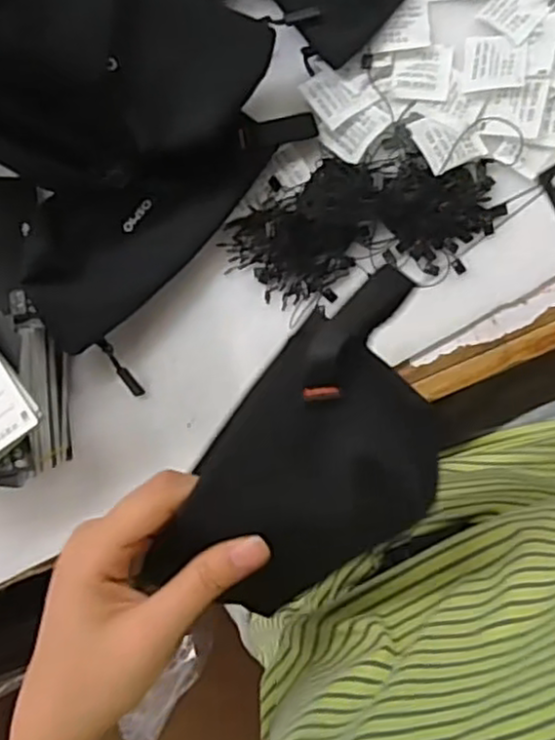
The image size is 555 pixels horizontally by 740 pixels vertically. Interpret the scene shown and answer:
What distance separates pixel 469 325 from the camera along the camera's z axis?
0.452m

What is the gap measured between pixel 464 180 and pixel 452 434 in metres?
0.206

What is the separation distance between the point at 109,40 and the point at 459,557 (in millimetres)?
347

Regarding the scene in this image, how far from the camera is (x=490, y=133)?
16.83 inches

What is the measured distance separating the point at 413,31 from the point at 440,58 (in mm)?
26

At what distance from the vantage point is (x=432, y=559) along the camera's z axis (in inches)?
14.07

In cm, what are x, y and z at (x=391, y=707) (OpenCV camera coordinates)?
(4.8, 13.6, 27.1)

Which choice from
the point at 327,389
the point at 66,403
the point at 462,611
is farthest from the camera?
the point at 66,403

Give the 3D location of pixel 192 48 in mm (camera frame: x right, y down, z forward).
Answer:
(-48, -195, 413)

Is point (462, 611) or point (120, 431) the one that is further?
point (120, 431)

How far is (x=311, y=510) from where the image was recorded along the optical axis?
273 millimetres

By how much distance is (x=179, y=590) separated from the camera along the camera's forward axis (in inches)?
11.24

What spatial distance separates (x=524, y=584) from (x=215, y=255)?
295mm

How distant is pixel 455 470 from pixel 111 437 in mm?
253

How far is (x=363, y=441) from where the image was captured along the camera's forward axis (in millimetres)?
249

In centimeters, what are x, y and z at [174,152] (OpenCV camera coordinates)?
(-6.0, -13.6, 42.9)

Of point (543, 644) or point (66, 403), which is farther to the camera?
point (66, 403)

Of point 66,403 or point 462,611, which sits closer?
point 462,611

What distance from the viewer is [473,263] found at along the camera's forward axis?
44.3 centimetres

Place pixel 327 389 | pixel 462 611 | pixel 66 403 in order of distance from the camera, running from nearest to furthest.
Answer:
pixel 327 389 < pixel 462 611 < pixel 66 403

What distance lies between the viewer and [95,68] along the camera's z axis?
1.297 feet

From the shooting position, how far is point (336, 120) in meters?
0.444

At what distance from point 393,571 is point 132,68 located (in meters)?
0.324
